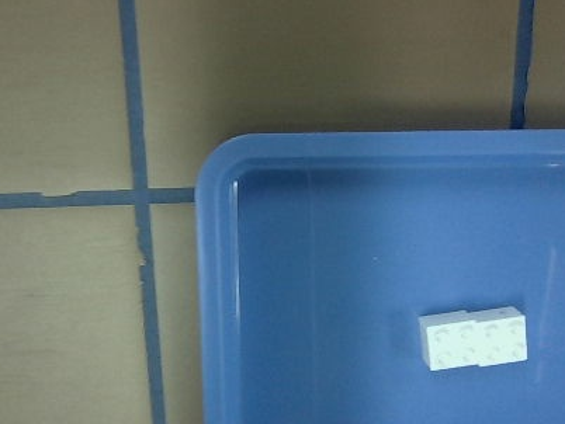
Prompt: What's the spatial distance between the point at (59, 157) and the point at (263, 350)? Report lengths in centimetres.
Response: It comes to 18.7 cm.

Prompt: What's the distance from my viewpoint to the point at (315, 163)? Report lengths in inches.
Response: Depth: 16.6 in.

